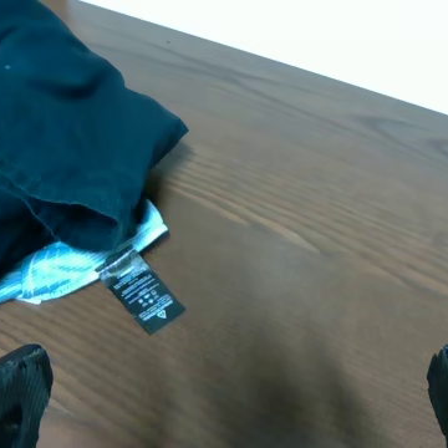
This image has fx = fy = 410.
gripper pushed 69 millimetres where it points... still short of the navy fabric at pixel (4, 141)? yep
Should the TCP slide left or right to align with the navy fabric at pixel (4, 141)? Relative to the end effector, the navy fabric at pixel (4, 141) falls on the left.
